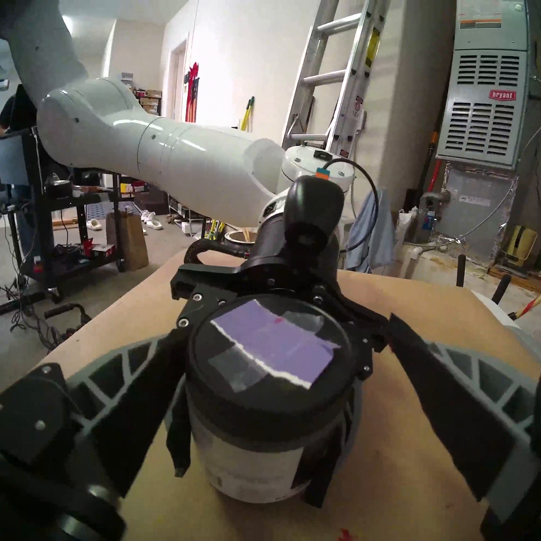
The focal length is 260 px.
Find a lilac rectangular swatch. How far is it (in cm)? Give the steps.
Pixel: (289, 352)
Opposite edges: (222, 314), (323, 370)
Size in pixels = sqrt((323 - 222)^2 + (370 - 314)^2) = 115 px
Physical size: about 4.9 cm
Distance = focal length * physical size / size in pixels = 260 * 4.9 / 115 = 11.1 cm
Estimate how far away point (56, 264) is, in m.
1.54
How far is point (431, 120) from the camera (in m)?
1.52
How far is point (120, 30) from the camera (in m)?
3.21
